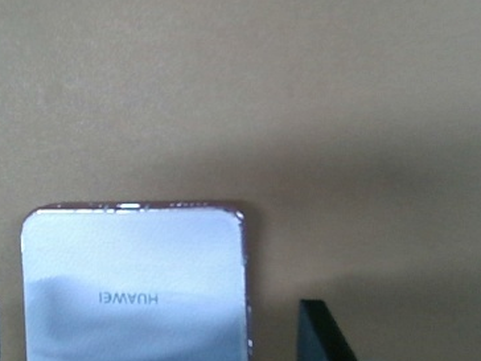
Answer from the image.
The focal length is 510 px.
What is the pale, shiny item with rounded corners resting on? A plain brownish surface
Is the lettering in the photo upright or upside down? The lettering is upside down.
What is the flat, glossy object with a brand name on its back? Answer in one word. Phone
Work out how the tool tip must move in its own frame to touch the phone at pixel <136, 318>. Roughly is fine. Left: 6 mm / down: 3 mm / forward: 3 mm.
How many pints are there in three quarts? Six pints
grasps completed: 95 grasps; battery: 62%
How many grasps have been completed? 95 grasps
